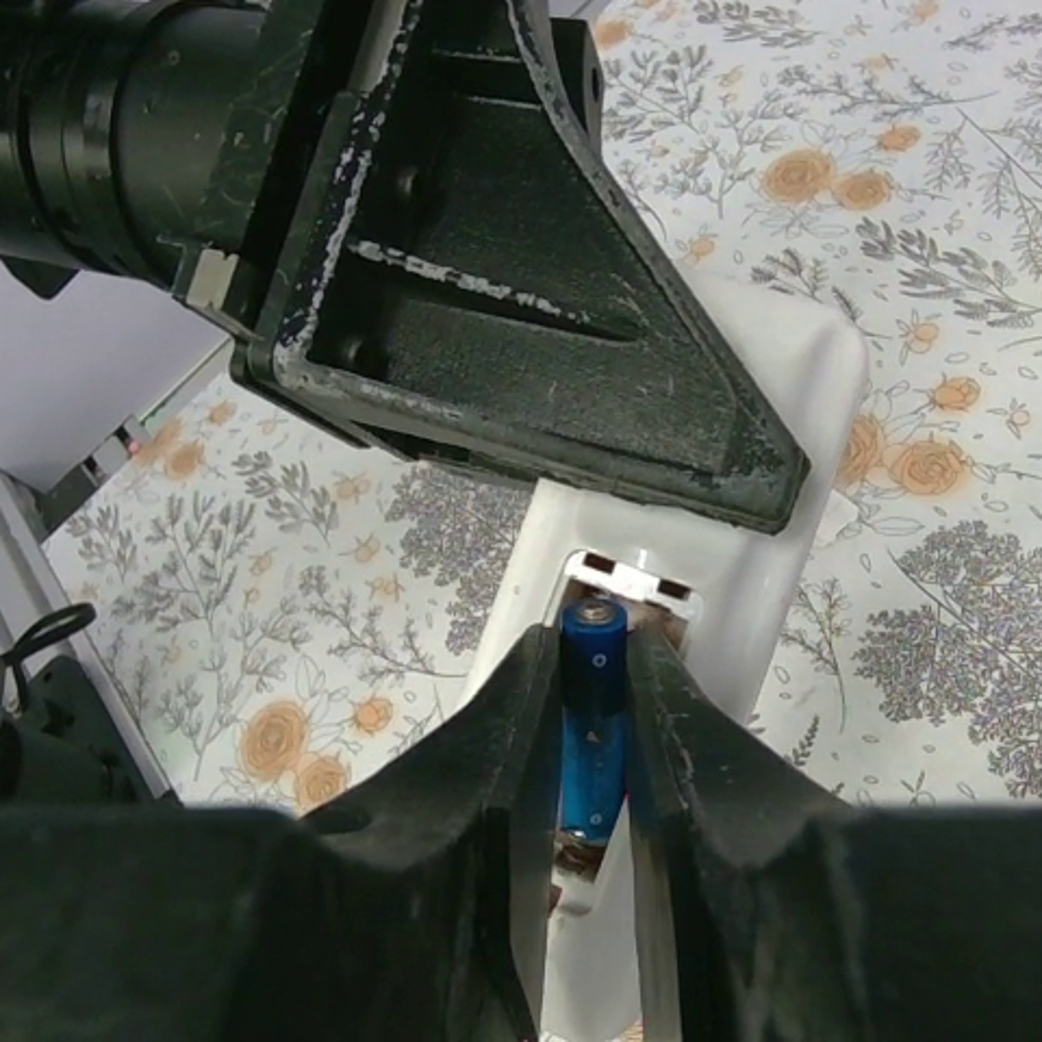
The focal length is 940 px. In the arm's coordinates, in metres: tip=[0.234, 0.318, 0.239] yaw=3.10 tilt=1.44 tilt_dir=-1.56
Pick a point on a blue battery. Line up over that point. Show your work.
Blue battery: pixel (591, 728)
Where the gripper would land: (592, 647)
Error right in the image ≈ -0.001 m
Error up in the image ≈ -0.013 m
Image right, in the arm's axes = (cos(yaw), sin(yaw)) = (cos(3.10), sin(3.10)) = (-0.999, 0.042)
Image up, in the arm's axes = (-sin(yaw), cos(yaw)) = (-0.042, -0.999)
Move = error right · image right + error up · image up = -0.001 · (-0.999, 0.042) + (-0.013) · (-0.042, -0.999) = (0.002, 0.013) m
New position = tip + move = (0.234, 0.318) + (0.002, 0.013) = (0.236, 0.331) m
Distance to move = √(0.002² + 0.013²) = 0.013 m
Already lined up (within 0.02 m)? 0.013 < 0.02, so yes
